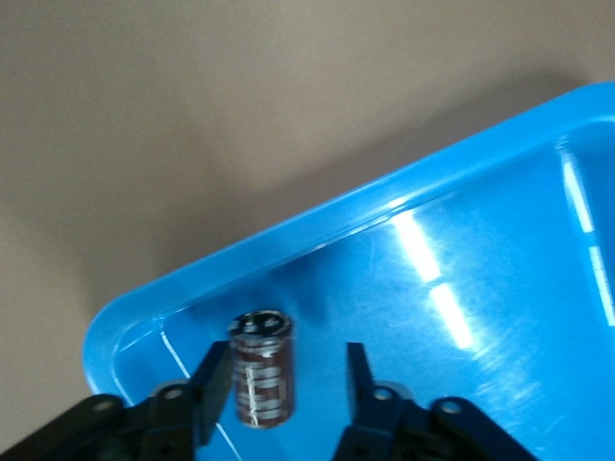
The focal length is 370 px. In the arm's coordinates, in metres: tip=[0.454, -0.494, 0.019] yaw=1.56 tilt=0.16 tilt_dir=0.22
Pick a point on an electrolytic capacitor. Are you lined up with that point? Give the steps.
Electrolytic capacitor: at (261, 377)
Going straight down, the gripper lands at: (287, 375)
Gap right in the image: about -0.009 m
Gap up in the image: about 0.011 m
Image right, in the arm's axes = (cos(yaw), sin(yaw)) = (cos(1.56), sin(1.56)) = (0.011, 1.000)
Image up, in the arm's axes = (-sin(yaw), cos(yaw)) = (-1.000, 0.011)
Move = gap right * image right + gap up * image up = -0.009 * (0.011, 1.000) + 0.011 * (-1.000, 0.011) = (-0.011, -0.009) m
New position = tip + move = (0.454, -0.494) + (-0.011, -0.009) = (0.443, -0.503) m
Distance to move = sqrt((-0.011)^2 + (-0.009)^2) = 0.014 m
Lined up (within 0.02 m)? 0.014 < 0.02, so yes
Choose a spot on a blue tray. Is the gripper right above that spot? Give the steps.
Blue tray: at (404, 191)
Going straight down, the gripper lands at: (287, 375)
Gap right in the image: about 0.046 m
Gap up in the image: about 0.082 m
Image right, in the arm's axes = (cos(yaw), sin(yaw)) = (cos(1.56), sin(1.56)) = (0.011, 1.000)
Image up, in the arm's axes = (-sin(yaw), cos(yaw)) = (-1.000, 0.011)
Move = gap right * image right + gap up * image up = 0.046 * (0.011, 1.000) + 0.082 * (-1.000, 0.011) = (-0.081, 0.047) m
New position = tip + move = (0.454, -0.494) + (-0.081, 0.047) = (0.373, -0.447) m
Distance to move = sqrt((-0.081)^2 + 0.047^2) = 0.094 m
Lined up (within 0.02 m)? 0.094 >= 0.02, so no
